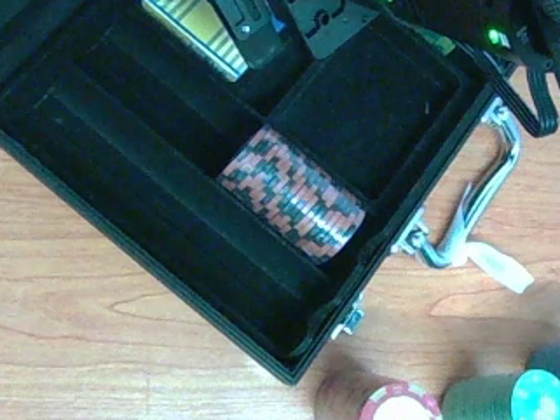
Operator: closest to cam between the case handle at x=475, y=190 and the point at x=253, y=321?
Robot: point at x=253, y=321
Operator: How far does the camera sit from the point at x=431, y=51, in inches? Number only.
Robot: 15.2
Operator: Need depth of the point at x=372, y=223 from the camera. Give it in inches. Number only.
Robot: 14.6
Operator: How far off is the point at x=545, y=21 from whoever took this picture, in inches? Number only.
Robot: 7.4
